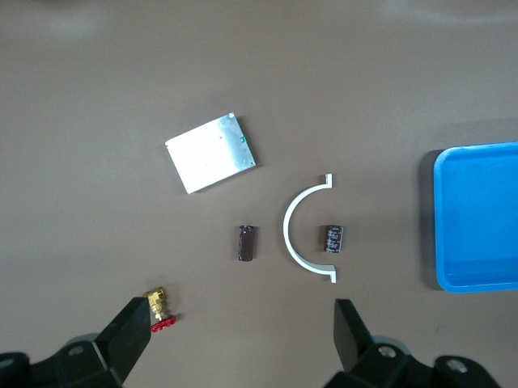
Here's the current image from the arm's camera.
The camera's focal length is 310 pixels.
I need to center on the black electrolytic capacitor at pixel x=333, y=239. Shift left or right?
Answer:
right
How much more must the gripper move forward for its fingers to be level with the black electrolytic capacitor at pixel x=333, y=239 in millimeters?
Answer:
394 millimeters
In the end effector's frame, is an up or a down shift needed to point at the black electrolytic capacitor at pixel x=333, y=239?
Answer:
down
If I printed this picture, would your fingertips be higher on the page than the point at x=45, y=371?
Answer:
yes
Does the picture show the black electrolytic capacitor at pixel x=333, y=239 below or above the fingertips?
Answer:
above
